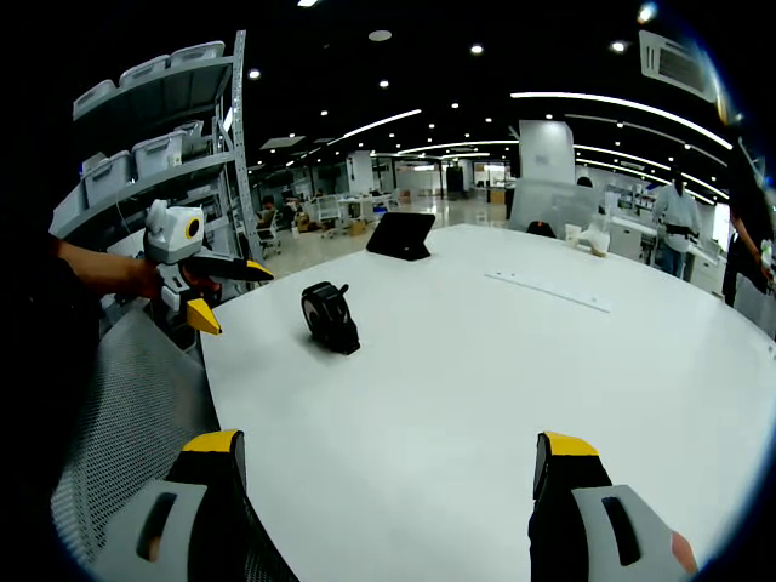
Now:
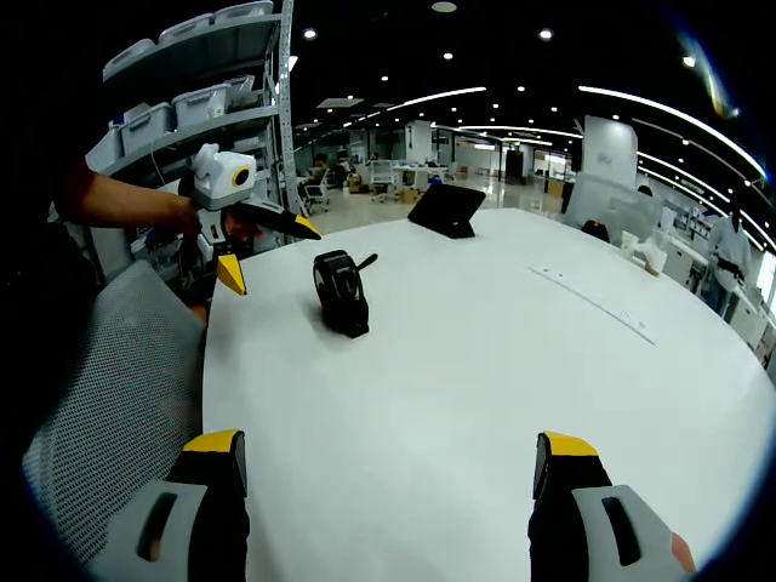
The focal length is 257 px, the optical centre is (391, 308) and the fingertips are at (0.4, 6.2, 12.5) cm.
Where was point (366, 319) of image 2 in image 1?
[357, 338]
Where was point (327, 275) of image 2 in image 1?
[319, 304]
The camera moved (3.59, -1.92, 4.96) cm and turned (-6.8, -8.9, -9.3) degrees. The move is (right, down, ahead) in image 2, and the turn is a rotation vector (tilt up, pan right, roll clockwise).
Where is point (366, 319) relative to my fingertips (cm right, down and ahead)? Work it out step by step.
Same point in image 1: (357, 338)
Lens distortion: small
Without the rotation = (357, 338) rotated by (6.8, 8.9, 9.3) degrees = (395, 305)
Disparity in x = 395 - 366 = 29 px
Pixels from centre = 395 - 391 = 4 px
Depth = (focal length * move right - pixels from centre * move ahead) / disparity = (257 * 3.59 - 4 * 4.96) / 29 = (922.63 - 19.84) / 29 = 902.79 / 29 = 31.1 cm
Right of the camera = (x - centre x) * depth / focal length = (366 - 391) * 31.1 / 257 = -3.0 cm
Down from the camera = (y - centre y) * depth / focal length = (319 - 308) * 31.1 / 257 = 1.3 cm
From the fingertips = (right, down, depth) - fingertips = (-3.0, 1.3, 31.1) - (0.4, 6.2, 12.5) = (-3.4, -4.9, 18.6) cm
Between the fingers? no
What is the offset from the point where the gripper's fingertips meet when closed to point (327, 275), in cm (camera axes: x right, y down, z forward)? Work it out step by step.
Same point in image 1: (319, 304)
Lens distortion: small
Without the rotation = (319, 304) rotated by (6.8, 8.9, 9.3) degrees = (364, 266)
Disparity in x = 364 - 327 = 37 px
Pixels from centre = 364 - 391 = -27 px
Depth = (focal length * move right - pixels from centre * move ahead) / disparity = (257 * 3.59 - (-27) * 4.96) / 37 = (922.63 - (-133.92)) / 37 = 1056.55 / 37 = 28.6 cm
Right of the camera ~ -7.3 cm
Down from the camera ~ -3.8 cm
From the fingertips = (right, down, depth) - fingertips = (-7.3, -3.8, 28.6) - (0.4, 6.2, 12.5) = (-7.7, -10.0, 16.1) cm
Between the fingers? no
